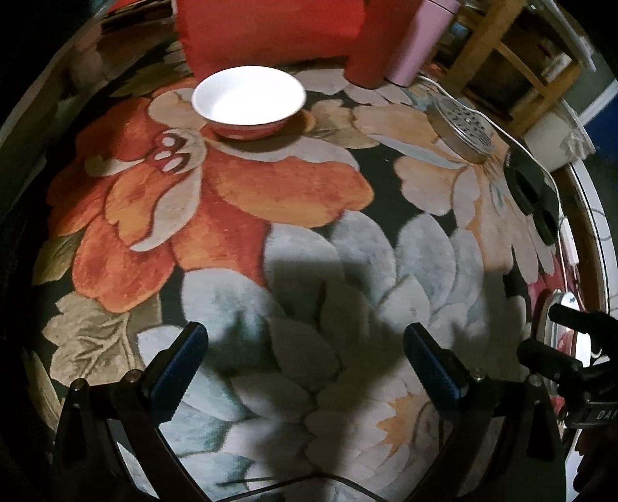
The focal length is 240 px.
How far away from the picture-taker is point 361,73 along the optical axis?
0.903ft

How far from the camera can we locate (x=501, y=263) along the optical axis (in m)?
0.25

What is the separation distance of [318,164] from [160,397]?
0.757 ft

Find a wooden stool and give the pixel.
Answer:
[479, 50]

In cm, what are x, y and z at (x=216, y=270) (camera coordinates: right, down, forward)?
(-7.3, 1.1, 18.0)

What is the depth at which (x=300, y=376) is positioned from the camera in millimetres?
169

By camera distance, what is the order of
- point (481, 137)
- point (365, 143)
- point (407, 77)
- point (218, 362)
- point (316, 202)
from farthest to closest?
point (407, 77)
point (481, 137)
point (365, 143)
point (316, 202)
point (218, 362)

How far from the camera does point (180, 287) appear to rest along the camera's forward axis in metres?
0.17

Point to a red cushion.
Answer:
(270, 31)

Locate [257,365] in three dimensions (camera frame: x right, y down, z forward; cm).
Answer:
(-3.8, 8.2, 16.4)

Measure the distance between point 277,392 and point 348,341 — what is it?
0.07 meters

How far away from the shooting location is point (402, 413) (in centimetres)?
17.2

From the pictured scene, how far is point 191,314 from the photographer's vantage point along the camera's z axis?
0.543ft

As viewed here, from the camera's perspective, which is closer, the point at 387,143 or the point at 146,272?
the point at 146,272

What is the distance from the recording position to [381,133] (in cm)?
26.8

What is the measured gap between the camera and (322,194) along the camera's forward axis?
0.22 meters

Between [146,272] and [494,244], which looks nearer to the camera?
[146,272]

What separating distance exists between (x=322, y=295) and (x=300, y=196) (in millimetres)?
91

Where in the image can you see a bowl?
[248, 100]

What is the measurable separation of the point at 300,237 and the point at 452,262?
0.17 metres
